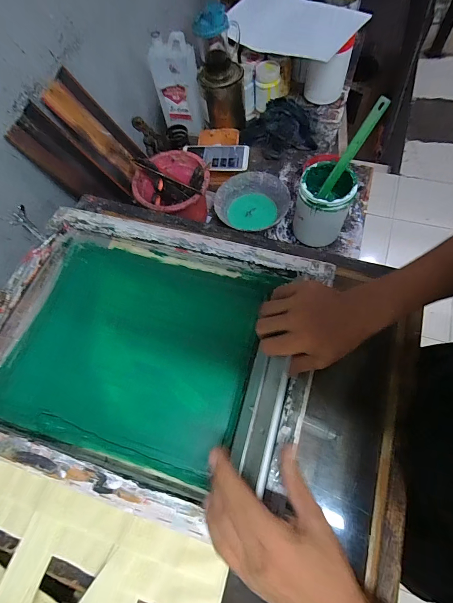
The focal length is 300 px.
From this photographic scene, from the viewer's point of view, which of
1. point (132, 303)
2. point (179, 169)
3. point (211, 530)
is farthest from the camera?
point (179, 169)

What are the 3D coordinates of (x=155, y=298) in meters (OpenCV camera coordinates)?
(-0.107, -0.004, 0.458)

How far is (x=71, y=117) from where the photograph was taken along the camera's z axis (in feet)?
1.85

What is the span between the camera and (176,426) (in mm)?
386

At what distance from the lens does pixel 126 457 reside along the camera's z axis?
1.214 ft

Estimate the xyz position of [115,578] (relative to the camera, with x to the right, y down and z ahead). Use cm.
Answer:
(-11.7, 29.2, 31.9)

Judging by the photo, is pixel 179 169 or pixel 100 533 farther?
pixel 179 169

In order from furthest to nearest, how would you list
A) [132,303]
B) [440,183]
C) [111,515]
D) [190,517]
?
[440,183] > [132,303] > [111,515] > [190,517]

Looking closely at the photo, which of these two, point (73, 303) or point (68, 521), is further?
point (73, 303)

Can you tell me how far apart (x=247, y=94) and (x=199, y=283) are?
617 mm

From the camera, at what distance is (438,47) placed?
1.88 metres

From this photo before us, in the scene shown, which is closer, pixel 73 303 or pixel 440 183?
pixel 73 303

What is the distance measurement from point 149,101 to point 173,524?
892 mm

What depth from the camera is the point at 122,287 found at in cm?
46.8

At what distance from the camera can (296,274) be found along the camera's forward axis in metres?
0.43

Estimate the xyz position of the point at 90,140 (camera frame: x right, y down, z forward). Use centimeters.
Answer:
(-27.1, -31.9, 60.0)

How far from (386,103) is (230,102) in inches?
15.49

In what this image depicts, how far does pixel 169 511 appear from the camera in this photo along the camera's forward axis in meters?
0.31

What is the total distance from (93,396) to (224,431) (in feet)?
0.59

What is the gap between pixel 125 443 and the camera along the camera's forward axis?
0.38m

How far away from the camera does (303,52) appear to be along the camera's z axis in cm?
85.9

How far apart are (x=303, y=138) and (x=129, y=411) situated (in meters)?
0.73

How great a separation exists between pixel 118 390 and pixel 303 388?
24.1 cm
